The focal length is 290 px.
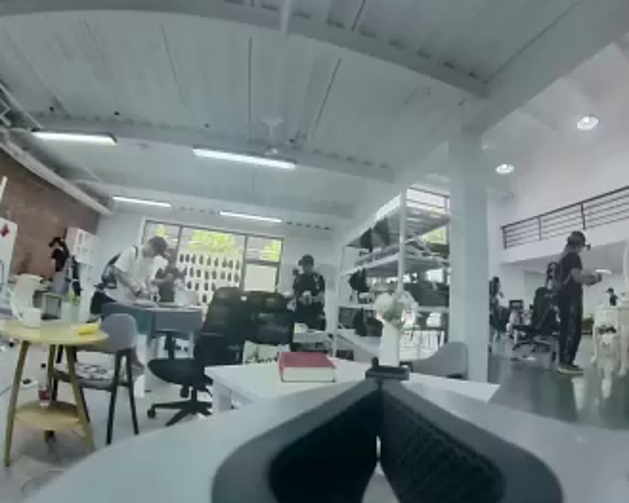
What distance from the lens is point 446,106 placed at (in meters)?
2.378

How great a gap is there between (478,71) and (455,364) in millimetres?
2308

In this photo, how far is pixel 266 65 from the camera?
2.275 meters

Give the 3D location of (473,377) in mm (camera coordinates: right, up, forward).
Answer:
(1195, -1005, 1926)

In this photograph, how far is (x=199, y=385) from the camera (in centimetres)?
201.8

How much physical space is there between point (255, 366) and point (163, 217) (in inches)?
182.80

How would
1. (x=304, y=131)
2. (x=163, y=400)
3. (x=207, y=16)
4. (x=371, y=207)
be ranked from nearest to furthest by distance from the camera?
1. (x=207, y=16)
2. (x=163, y=400)
3. (x=304, y=131)
4. (x=371, y=207)

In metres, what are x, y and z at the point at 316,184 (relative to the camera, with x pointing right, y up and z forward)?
(0.015, 1.102, 4.721)

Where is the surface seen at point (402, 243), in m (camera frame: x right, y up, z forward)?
(0.695, 0.060, 2.224)

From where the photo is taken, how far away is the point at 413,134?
2.953 metres

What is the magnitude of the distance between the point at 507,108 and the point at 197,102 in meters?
3.016

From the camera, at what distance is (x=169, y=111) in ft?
10.066

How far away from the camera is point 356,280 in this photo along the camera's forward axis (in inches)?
122.04

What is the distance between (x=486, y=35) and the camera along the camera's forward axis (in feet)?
5.021

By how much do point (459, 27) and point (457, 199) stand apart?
1.359 metres

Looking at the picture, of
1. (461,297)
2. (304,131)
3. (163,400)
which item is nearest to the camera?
(461,297)

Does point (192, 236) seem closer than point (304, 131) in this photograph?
No

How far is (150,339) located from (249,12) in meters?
2.827

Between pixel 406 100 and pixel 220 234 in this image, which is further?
pixel 220 234

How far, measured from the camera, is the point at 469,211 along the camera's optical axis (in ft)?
6.944

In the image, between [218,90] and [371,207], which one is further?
[371,207]

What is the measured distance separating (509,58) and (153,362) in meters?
3.585

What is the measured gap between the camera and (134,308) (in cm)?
261.2
